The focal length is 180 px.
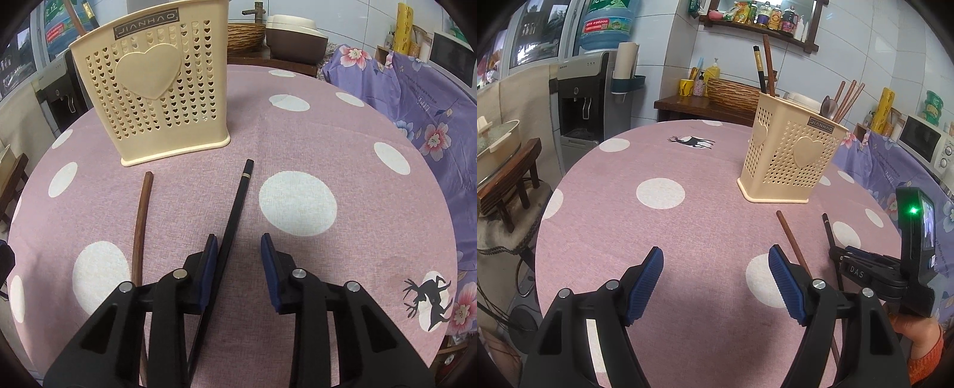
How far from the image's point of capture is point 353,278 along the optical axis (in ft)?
0.355

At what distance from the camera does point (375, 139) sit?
0.724 ft

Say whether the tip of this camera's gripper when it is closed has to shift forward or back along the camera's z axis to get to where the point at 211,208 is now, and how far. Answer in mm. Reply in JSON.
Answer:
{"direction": "forward", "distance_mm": 21}

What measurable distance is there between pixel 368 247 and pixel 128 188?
0.235 metres

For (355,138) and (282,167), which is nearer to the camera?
(282,167)

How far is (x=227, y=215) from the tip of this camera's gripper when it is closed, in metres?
0.026

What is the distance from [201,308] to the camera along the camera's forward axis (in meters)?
0.065

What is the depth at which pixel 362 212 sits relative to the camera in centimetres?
14.3

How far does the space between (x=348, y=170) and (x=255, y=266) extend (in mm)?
145

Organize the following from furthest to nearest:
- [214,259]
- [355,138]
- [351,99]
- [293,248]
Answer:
[351,99] → [355,138] → [293,248] → [214,259]

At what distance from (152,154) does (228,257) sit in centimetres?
14.0

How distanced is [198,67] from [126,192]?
136 mm

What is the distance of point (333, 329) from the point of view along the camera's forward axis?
0.087 metres

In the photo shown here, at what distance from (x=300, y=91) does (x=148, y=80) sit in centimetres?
29.8

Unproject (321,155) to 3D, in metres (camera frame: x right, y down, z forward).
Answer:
(0.094, -0.043, 0.191)

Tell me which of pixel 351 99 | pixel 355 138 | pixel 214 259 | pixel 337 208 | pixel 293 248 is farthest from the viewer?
pixel 351 99

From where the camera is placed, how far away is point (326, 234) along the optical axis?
0.132m

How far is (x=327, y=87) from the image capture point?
35.0 centimetres

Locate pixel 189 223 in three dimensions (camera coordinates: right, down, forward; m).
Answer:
(-0.039, 0.025, 0.141)

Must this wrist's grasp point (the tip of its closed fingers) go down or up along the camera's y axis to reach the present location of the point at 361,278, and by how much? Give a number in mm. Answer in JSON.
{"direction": "down", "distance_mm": 30}

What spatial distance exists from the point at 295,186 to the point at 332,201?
0.122ft

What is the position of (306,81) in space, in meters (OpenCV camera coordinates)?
(0.164, -0.269, 0.365)

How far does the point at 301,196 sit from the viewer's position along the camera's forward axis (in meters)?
0.157

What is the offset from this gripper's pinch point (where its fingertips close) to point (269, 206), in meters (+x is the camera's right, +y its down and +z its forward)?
(0.024, -0.025, 0.021)

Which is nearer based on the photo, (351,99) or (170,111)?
(170,111)

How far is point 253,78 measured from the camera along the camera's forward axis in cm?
36.3

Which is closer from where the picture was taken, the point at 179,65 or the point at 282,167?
the point at 179,65
